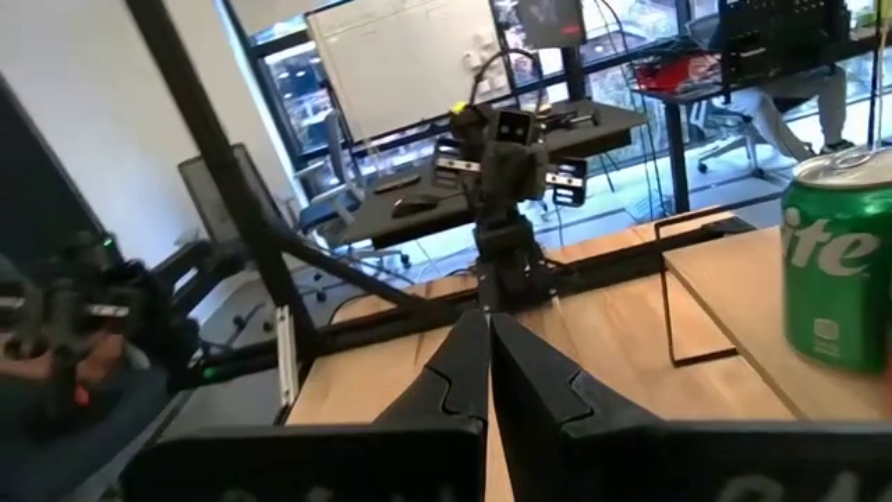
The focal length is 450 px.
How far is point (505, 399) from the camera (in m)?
0.085
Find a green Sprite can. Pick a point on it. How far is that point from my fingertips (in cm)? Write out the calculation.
Where the fingertips would meet: pixel (498, 328), depth ≈ 10.9 cm
Green Sprite can: pixel (838, 197), depth ≈ 23.5 cm
Ahead = object depth - fingertip depth = 23.5 - 10.9 = 12.6 cm
Right of the fingertips ≈ 19.1 cm
Down from the fingertips ≈ -4.7 cm
Total distance = sqrt(ahead^2 + right^2 + down^2) = sqrt(12.6^2 + 19.1^2 + (-4.7)^2) = 23.4 cm
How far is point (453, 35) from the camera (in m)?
3.028
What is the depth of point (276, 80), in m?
3.453
